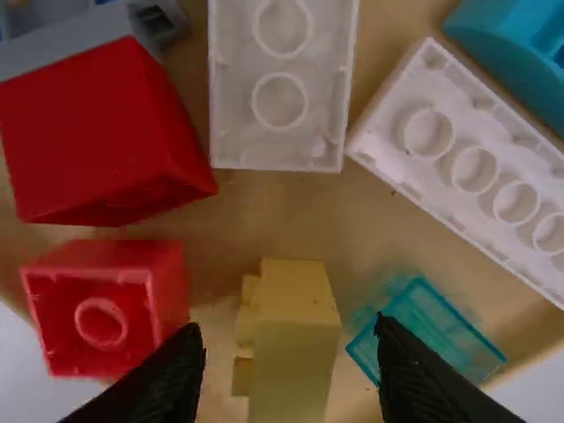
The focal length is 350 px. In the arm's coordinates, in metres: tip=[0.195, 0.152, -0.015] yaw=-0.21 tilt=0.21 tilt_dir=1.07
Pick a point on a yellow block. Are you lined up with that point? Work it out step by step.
Yellow block: pixel (293, 352)
Spot straight below the gripper: (291, 339)
Offset right in the picture ≈ -0.001 m
Offset up in the picture ≈ 0.009 m (as if seen from straight overhead; perspective puts the point's pixel below the landing spot)
Picture right, in the arm's axes = (cos(yaw), sin(yaw)) = (cos(-0.21), sin(-0.21)) = (0.978, -0.208)
Picture up, in the arm's axes = (-sin(yaw), cos(yaw)) = (0.208, 0.978)
Move = offset right × picture right + offset up × picture up = -0.001 × (0.978, -0.208) + 0.009 × (0.208, 0.978) = (0.001, 0.009) m
Target = tip + move = (0.195, 0.152) + (0.001, 0.009) = (0.196, 0.161) m
Distance to move = √(0.001² + 0.009²) = 0.009 m
Lined up (within 0.02 m)? 0.009 < 0.02, so yes
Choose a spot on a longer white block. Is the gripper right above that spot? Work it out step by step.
Longer white block: pixel (485, 167)
Spot straight below the gripper: (291, 339)
Offset right in the picture ≈ 0.049 m
Offset up in the picture ≈ 0.046 m
Picture right, in the arm's axes = (cos(yaw), sin(yaw)) = (cos(-0.21), sin(-0.21)) = (0.978, -0.208)
Picture up, in the arm's axes = (-sin(yaw), cos(yaw)) = (0.208, 0.978)
Move = offset right × picture right + offset up × picture up = 0.049 × (0.978, -0.208) + 0.046 × (0.208, 0.978) = (0.057, 0.035) m
Target = tip + move = (0.195, 0.152) + (0.057, 0.035) = (0.252, 0.187) m
Distance to move = √(0.057² + 0.035²) = 0.067 m
Lined up (within 0.02 m)? 0.067 ≥ 0.02, so no
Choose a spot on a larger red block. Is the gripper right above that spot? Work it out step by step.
Larger red block: pixel (92, 133)
Spot straight below the gripper: (291, 339)
Offset right in the picture ≈ -0.039 m
Offset up in the picture ≈ 0.056 m
Picture right, in the arm's axes = (cos(yaw), sin(yaw)) = (cos(-0.21), sin(-0.21)) = (0.978, -0.208)
Picture up, in the arm's axes = (-sin(yaw), cos(yaw)) = (0.208, 0.978)
Move = offset right × picture right + offset up × picture up = -0.039 × (0.978, -0.208) + 0.056 × (0.208, 0.978) = (-0.026, 0.063) m
Target = tip + move = (0.195, 0.152) + (-0.026, 0.063) = (0.169, 0.215) m
Distance to move = √((-0.026)² + 0.063²) = 0.068 m
Lined up (within 0.02 m)? 0.068 ≥ 0.02, so no
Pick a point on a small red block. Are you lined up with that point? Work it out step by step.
Small red block: pixel (106, 304)
Spot straight below the gripper: (291, 339)
Offset right in the picture ≈ -0.044 m
Offset up in the picture ≈ 0.018 m
Picture right, in the arm's axes = (cos(yaw), sin(yaw)) = (cos(-0.21), sin(-0.21)) = (0.978, -0.208)
Picture up, in the arm's axes = (-sin(yaw), cos(yaw)) = (0.208, 0.978)
Move = offset right × picture right + offset up × picture up = -0.044 × (0.978, -0.208) + 0.018 × (0.208, 0.978) = (-0.039, 0.027) m
Target = tip + move = (0.195, 0.152) + (-0.039, 0.027) = (0.156, 0.179) m
Distance to move = √((-0.039)² + 0.027²) = 0.047 m
Lined up (within 0.02 m)? 0.047 ≥ 0.02, so no
